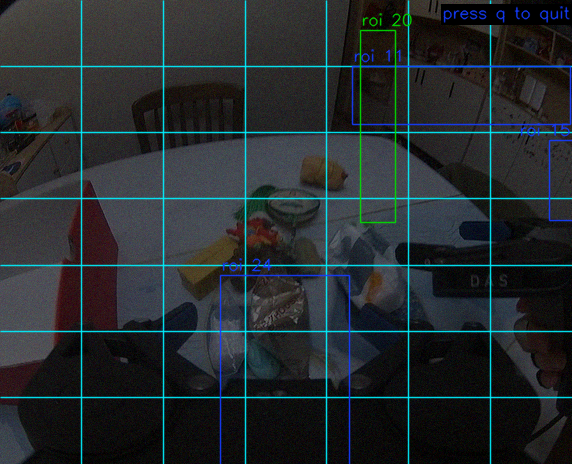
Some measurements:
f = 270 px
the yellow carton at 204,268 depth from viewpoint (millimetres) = 245
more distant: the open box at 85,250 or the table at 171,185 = table
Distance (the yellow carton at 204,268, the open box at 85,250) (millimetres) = 119
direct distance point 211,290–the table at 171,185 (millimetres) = 210
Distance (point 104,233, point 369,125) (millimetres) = 2502
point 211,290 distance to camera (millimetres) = 258
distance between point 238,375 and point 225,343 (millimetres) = 33
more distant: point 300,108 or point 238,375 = point 300,108
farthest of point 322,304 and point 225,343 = point 322,304
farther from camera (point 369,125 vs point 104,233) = point 369,125
